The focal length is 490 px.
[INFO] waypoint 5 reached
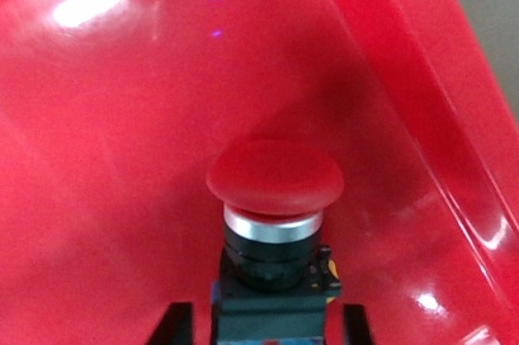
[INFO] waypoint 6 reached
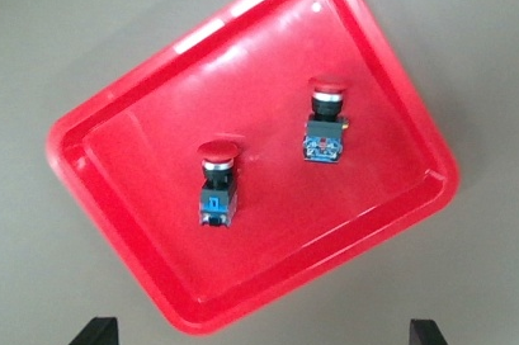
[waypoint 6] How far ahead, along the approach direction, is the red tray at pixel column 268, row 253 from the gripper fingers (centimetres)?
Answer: around 34.1 cm
